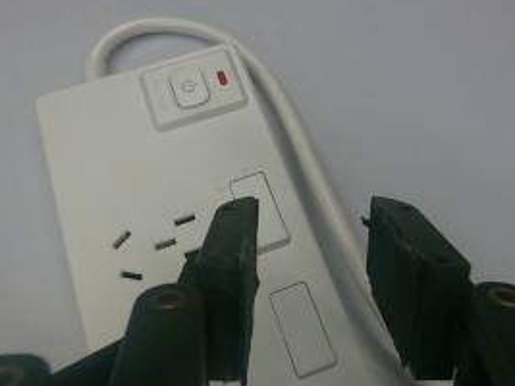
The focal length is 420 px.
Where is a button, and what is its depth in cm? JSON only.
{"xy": [188, 83], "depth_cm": 17.0}
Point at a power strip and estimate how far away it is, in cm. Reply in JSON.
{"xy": [162, 149], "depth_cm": 16.3}
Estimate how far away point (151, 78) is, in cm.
17.2
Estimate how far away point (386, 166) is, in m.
0.189
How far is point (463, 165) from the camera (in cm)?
19.0
